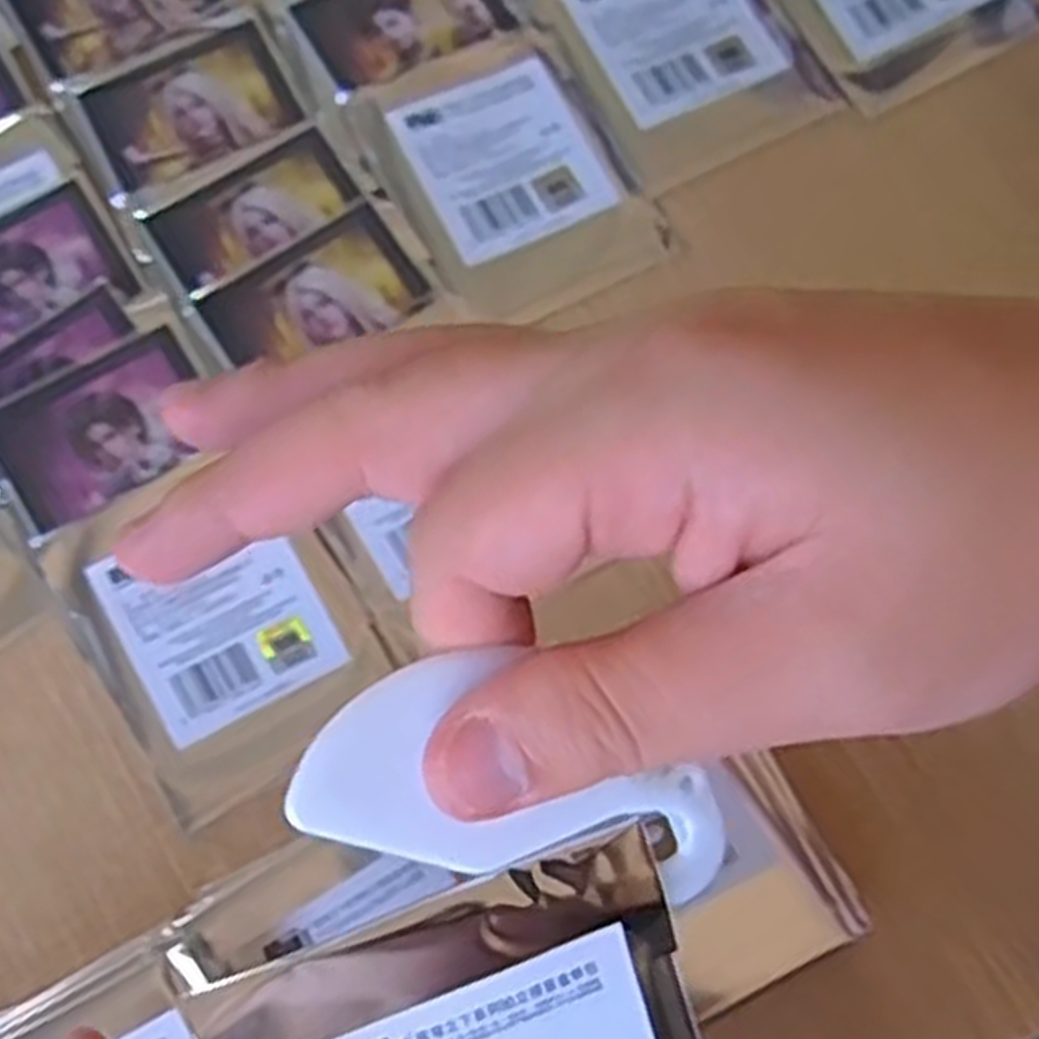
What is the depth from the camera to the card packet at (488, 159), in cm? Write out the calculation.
Edge pixels: (436, 60), (580, 301)
Physical size parallel to the image plane ≈ 9.7 cm
Size in the image = √((580 − 436)² + (301 − 60)²) = 281 px
Focal length ≈ 1210 px
Distance = focal length × physical size / size in the image = 1210 × 9.7 / 281 = 41.8 cm
